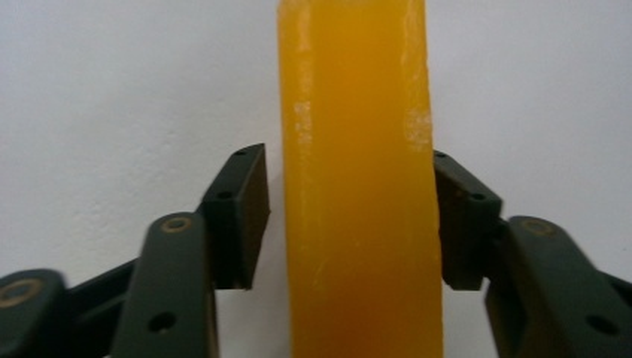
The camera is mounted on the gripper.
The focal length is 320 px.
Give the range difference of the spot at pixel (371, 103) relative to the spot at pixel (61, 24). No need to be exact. about -61 millimetres
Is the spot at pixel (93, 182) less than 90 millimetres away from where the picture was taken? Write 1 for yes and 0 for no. 0
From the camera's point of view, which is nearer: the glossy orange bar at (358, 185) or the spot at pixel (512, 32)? the glossy orange bar at (358, 185)
